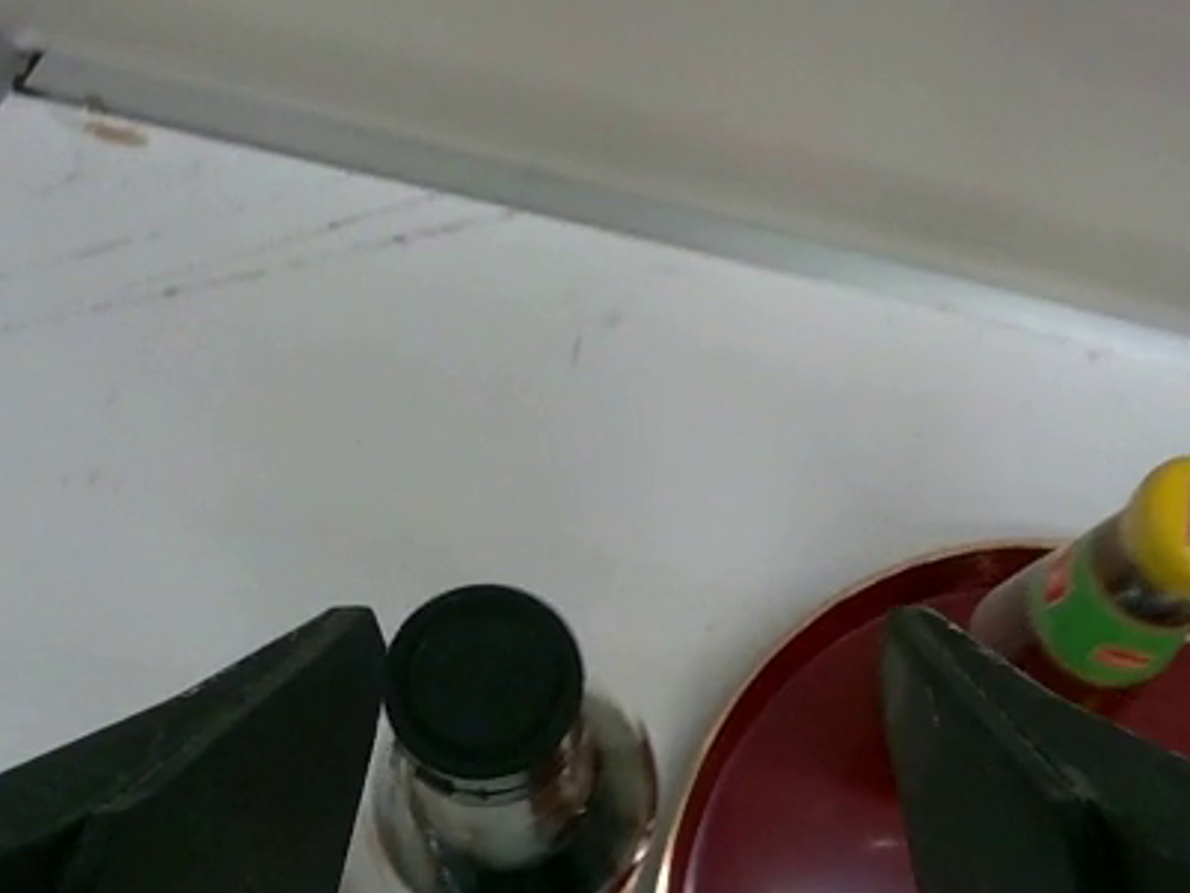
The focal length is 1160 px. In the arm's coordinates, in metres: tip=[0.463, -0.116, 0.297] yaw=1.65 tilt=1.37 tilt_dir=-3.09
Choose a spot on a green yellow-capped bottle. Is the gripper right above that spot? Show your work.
Green yellow-capped bottle: at (1146, 574)
Going straight down, the gripper lands at: (593, 781)
Error right in the image ≈ 0.128 m
Error up in the image ≈ 0.056 m
Image right, in the arm's axes = (cos(yaw), sin(yaw)) = (cos(1.65), sin(1.65)) = (-0.079, 0.997)
Image up, in the arm's axes = (-sin(yaw), cos(yaw)) = (-0.997, -0.079)
Move = error right * image right + error up * image up = 0.128 * (-0.079, 0.997) + 0.056 * (-0.997, -0.079) = (-0.066, 0.123) m
New position = tip + move = (0.463, -0.116) + (-0.066, 0.123) = (0.397, 0.007) m
Length of the move = sqrt((-0.066)^2 + 0.123^2) = 0.140 m
Lined up (within 0.02 m)? 0.140 >= 0.02, so no
